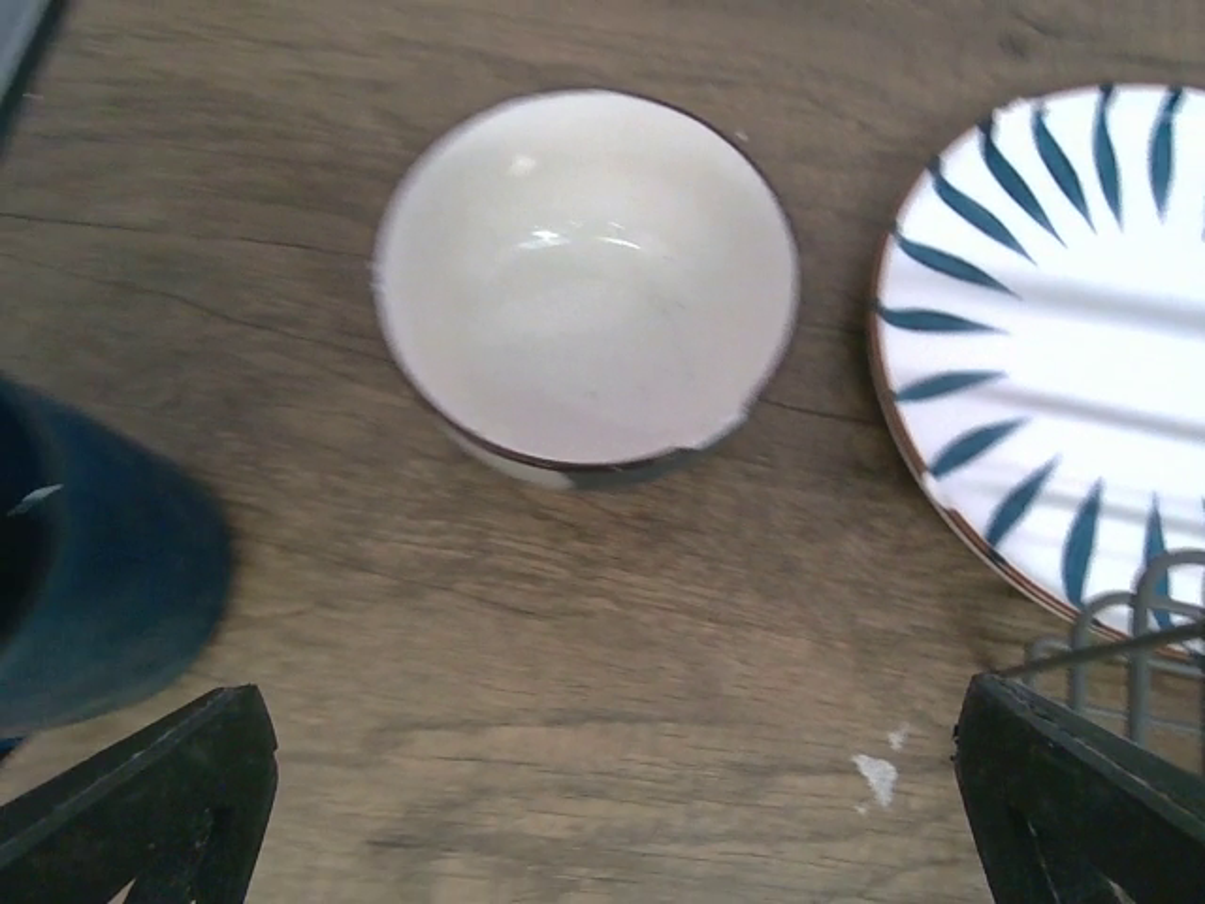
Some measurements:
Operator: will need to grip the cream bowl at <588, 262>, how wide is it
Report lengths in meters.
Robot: About 0.113 m.
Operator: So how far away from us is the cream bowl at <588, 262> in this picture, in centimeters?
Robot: About 25.2 cm.
